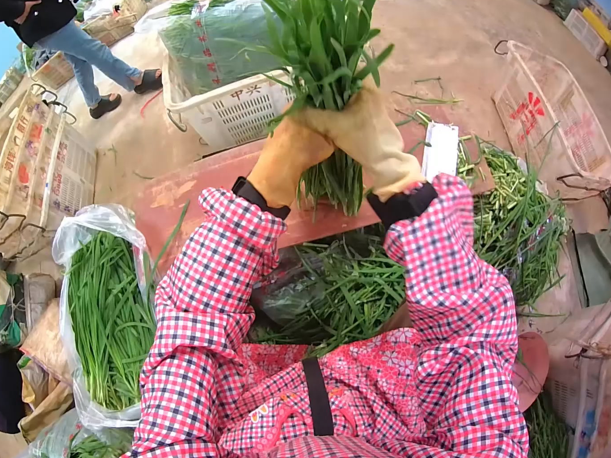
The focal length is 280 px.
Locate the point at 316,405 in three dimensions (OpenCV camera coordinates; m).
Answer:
(0.024, 0.281, 0.373)

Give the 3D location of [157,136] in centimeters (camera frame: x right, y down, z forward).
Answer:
(-69.2, -45.5, 111.6)

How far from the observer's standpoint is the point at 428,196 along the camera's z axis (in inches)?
10.49

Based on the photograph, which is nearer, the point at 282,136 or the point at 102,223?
the point at 282,136

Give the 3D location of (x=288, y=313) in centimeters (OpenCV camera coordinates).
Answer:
(-4.5, 23.0, 72.6)

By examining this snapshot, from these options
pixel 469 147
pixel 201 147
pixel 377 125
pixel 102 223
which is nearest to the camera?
pixel 377 125

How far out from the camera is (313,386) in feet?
1.36

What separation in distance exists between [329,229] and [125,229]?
466mm

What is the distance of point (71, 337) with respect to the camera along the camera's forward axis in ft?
1.68

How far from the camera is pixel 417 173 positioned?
0.27m

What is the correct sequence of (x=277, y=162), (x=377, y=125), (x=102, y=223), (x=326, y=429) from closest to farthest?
(x=377, y=125) < (x=277, y=162) < (x=326, y=429) < (x=102, y=223)

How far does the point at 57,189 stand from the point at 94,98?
702mm

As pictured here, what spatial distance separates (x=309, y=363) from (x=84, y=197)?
128.9 cm

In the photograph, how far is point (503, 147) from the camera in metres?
0.99

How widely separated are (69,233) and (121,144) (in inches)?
32.56

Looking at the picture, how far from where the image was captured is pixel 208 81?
0.80m

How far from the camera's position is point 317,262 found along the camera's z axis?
2.155ft

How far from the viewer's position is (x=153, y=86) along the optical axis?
1235 millimetres

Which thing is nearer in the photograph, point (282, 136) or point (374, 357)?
point (282, 136)

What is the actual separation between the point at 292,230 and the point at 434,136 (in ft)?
1.37

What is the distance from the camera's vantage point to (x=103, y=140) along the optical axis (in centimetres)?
118.6

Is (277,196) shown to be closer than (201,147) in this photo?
Yes

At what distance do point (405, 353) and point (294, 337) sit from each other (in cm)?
40.8
